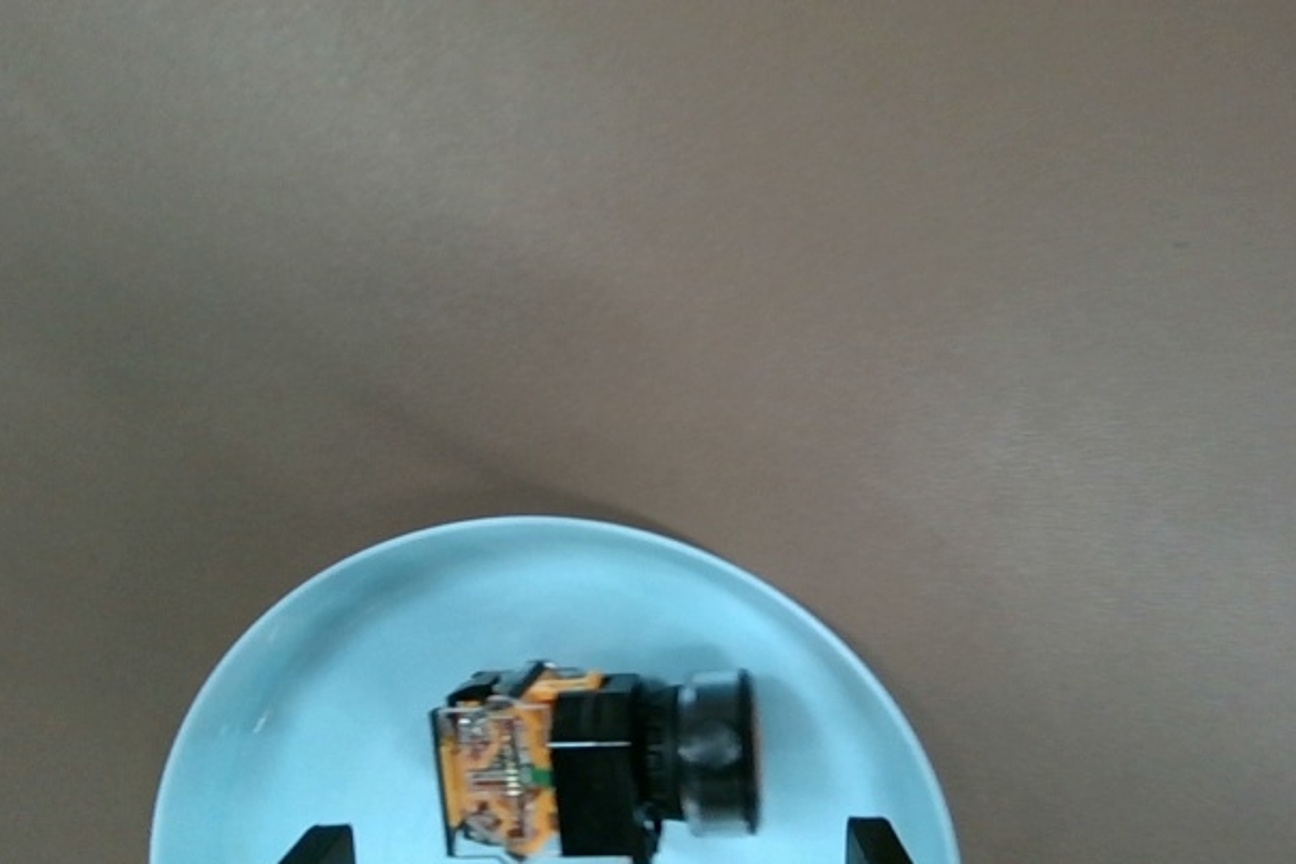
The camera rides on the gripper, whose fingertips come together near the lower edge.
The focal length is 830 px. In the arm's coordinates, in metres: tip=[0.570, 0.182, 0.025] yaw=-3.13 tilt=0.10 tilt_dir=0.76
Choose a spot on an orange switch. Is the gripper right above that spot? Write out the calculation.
Orange switch: at (591, 762)
Spot straight below the gripper: (610, 823)
Offset right in the image ~ -0.004 m
Offset up in the image ~ 0.014 m
Image right, in the arm's axes = (cos(yaw), sin(yaw)) = (cos(-3.13), sin(-3.13)) = (-1.000, -0.012)
Image up, in the arm's axes = (-sin(yaw), cos(yaw)) = (0.012, -1.000)
Move = offset right * image right + offset up * image up = -0.004 * (-1.000, -0.012) + 0.014 * (0.012, -1.000) = (0.004, -0.014) m
Target = tip + move = (0.570, 0.182) + (0.004, -0.014) = (0.574, 0.168) m
Distance to move = sqrt(0.004**2 + (-0.014)**2) = 0.015 m
Lined up (within 0.02 m)? 0.015 < 0.02, so yes
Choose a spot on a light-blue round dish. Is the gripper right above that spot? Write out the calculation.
Light-blue round dish: at (356, 708)
Spot straight below the gripper: (610, 823)
Offset right in the image ~ -0.066 m
Offset up in the image ~ 0.014 m
Image right, in the arm's axes = (cos(yaw), sin(yaw)) = (cos(-3.13), sin(-3.13)) = (-1.000, -0.012)
Image up, in the arm's axes = (-sin(yaw), cos(yaw)) = (0.012, -1.000)
Move = offset right * image right + offset up * image up = -0.066 * (-1.000, -0.012) + 0.014 * (0.012, -1.000) = (0.066, -0.013) m
Target = tip + move = (0.570, 0.182) + (0.066, -0.013) = (0.636, 0.169) m
Distance to move = sqrt(0.066**2 + (-0.013)**2) = 0.067 m
Lined up (within 0.02 m)? 0.067 >= 0.02, so no
